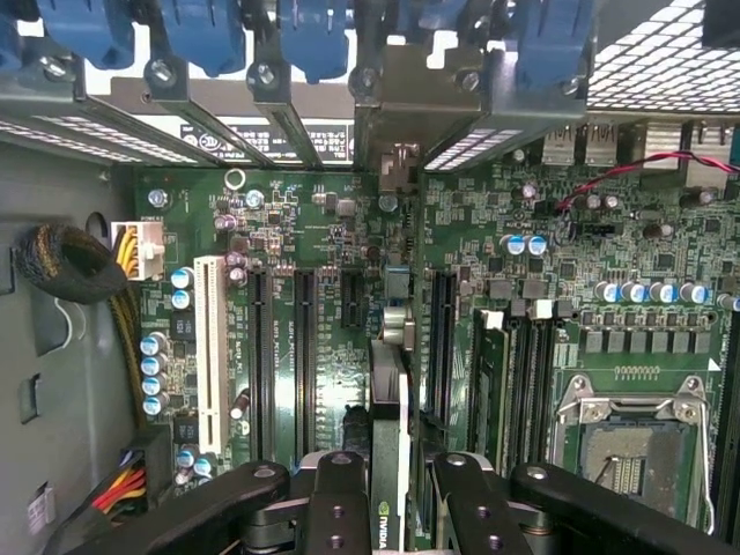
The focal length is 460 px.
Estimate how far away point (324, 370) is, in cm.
20.9
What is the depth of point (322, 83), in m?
0.090
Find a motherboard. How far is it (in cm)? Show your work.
Location: (561, 338)
Opposite edges: (143, 311), (726, 352)
Apparent size = sqrt((726 - 143)^2 + (352 - 311)^2) = 584 px
Physical size ≈ 27.3 cm
Distance from the camera = focal length * physical size / apparent size = 460 * 27.3 / 584 = 21.5 cm
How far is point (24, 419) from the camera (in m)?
0.144
